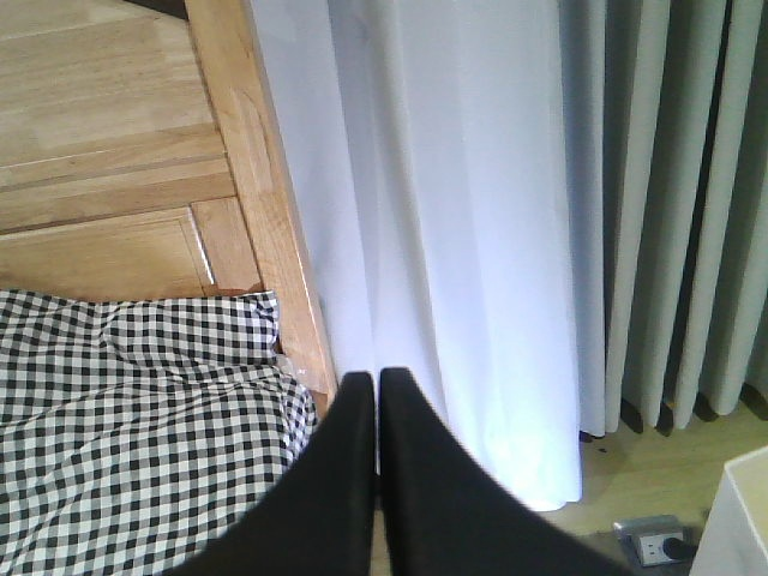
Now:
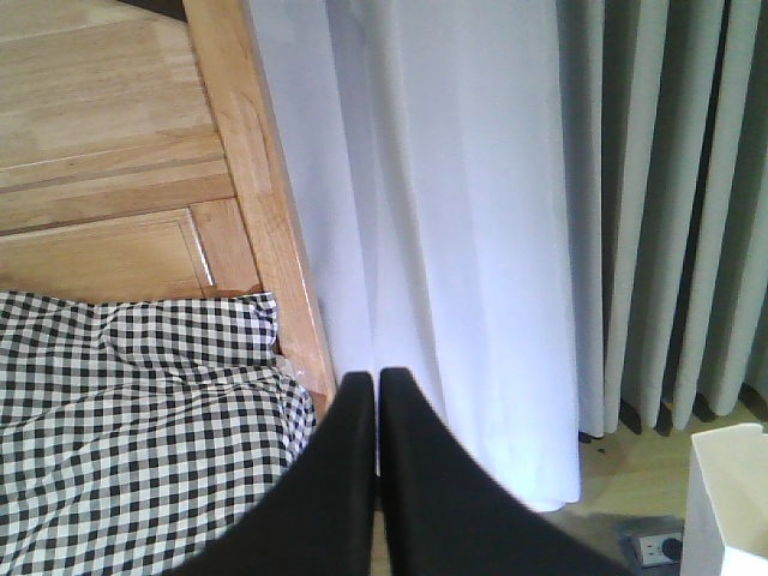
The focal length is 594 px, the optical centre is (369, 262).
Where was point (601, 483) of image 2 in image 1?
[602, 482]
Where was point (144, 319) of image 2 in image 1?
[145, 318]
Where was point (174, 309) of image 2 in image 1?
[175, 307]
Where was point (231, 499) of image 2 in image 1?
[231, 498]
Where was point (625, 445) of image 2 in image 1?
[626, 445]
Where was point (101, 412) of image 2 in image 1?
[102, 410]
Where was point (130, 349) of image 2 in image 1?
[130, 348]
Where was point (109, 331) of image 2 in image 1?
[110, 330]
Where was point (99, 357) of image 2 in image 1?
[99, 355]
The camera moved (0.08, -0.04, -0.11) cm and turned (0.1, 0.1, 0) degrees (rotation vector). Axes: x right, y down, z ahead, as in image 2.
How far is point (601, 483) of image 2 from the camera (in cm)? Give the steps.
In image 1: (602, 482)
Lens distortion: small
Corrected for the turn = (602, 482) rotated by (-0.1, -0.1, 0) degrees = (601, 483)
Disparity in x = 601 - 601 = 0 px, too small to triangulate
Estimated depth ≈ 121.6 cm
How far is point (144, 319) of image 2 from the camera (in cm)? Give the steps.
In image 1: (145, 318)
Lens distortion: small
Corrected for the turn = (145, 318) rotated by (-0.1, -0.1, 0) degrees = (144, 319)
Disparity in x = 144 - 144 = 0 px, too small to triangulate
Estimated depth ≈ 82.9 cm
